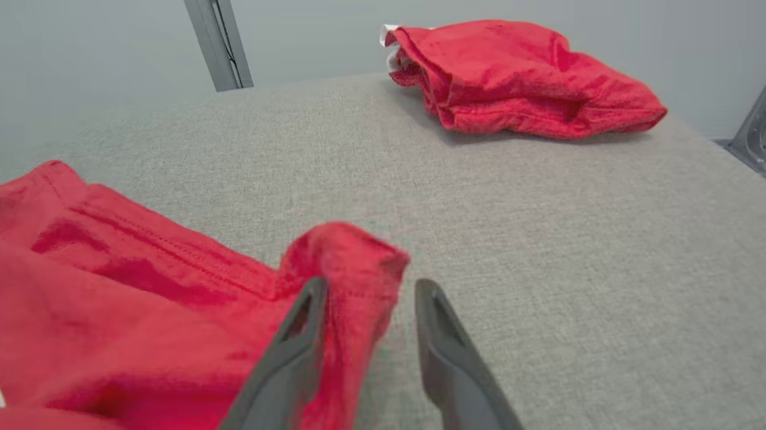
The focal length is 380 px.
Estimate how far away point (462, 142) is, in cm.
25.5
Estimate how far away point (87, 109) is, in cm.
61.9
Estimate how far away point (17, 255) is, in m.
0.17
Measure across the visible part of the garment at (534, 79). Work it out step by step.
Actual size ≈ 18.6 cm
Edge pixels: (390, 70), (648, 87)
Apparent size = sqrt((648 - 390)^2 + (87 - 70)^2) = 259 px
